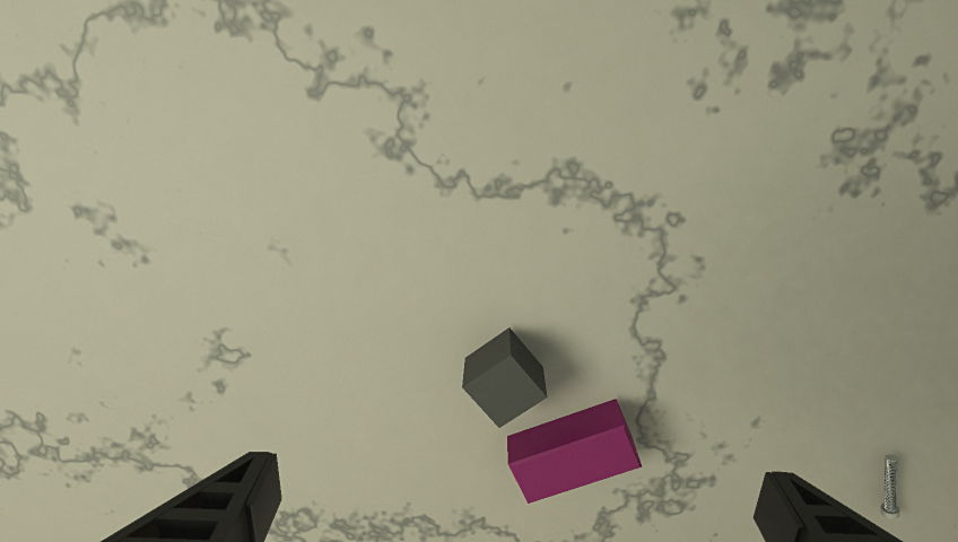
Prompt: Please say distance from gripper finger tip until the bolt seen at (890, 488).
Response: 25.5cm

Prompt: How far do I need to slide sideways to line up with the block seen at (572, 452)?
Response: 3.0cm to the right

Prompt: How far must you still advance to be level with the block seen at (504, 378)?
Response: 11.5cm

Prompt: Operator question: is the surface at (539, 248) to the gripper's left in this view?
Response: No

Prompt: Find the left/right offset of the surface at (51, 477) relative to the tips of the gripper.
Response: 22.7cm to the left

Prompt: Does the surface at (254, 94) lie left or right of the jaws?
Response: Left

